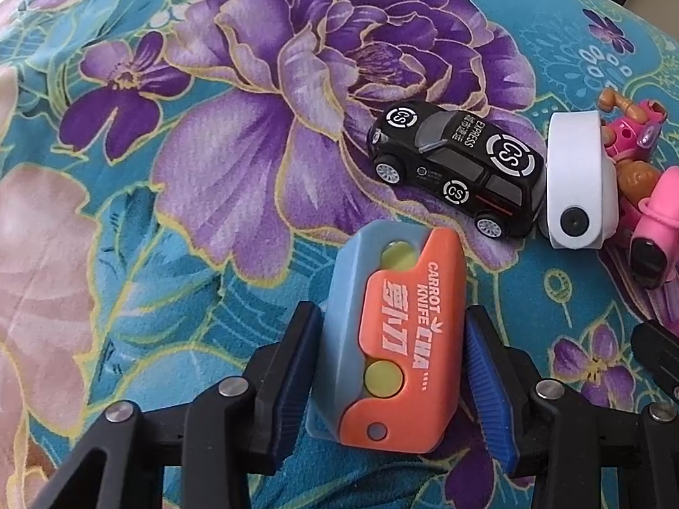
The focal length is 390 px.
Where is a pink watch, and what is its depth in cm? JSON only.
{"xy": [671, 211], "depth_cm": 11.4}
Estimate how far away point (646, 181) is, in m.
0.13
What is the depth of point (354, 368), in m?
0.10
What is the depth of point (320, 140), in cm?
15.3
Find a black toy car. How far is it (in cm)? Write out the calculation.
Location: (458, 156)
Edges: (440, 198), (483, 118)
Size in pixels = sqrt((483 - 440)^2 + (198 - 118)^2) = 91 px
Physical size: about 3.4 cm
Depth = focal length * physical size / size in pixels = 390 * 3.4 / 91 = 14.6 cm
